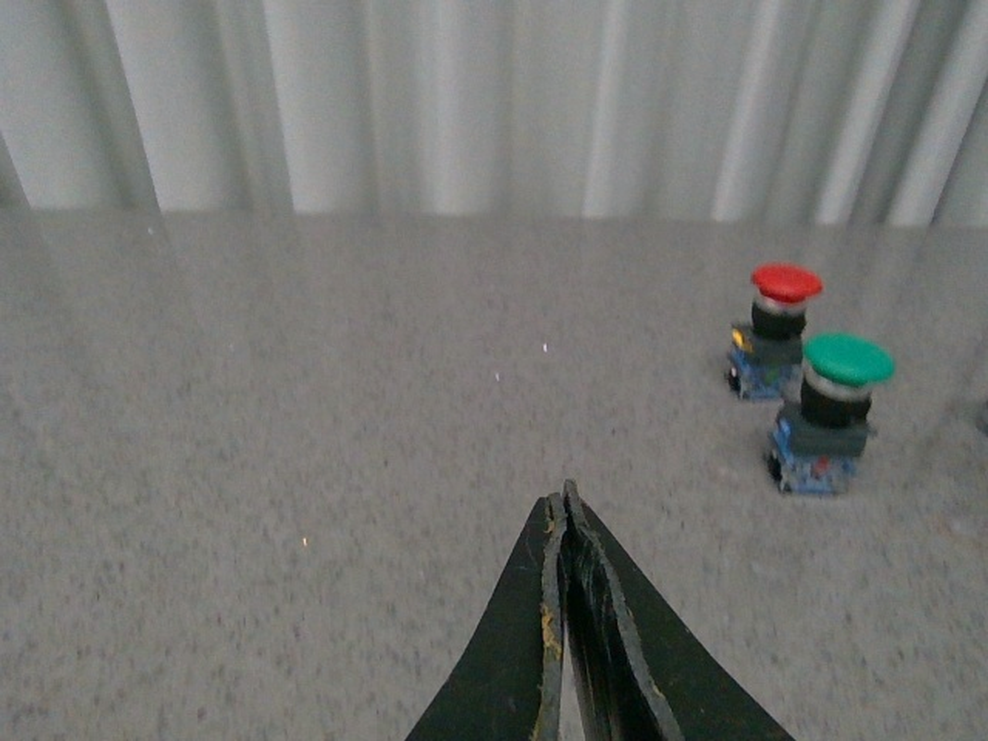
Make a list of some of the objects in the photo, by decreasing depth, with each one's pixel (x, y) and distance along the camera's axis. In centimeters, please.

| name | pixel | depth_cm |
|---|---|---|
| small robot with red top | [764, 355] | 35.7 |
| small robot with green top | [817, 440] | 28.5 |

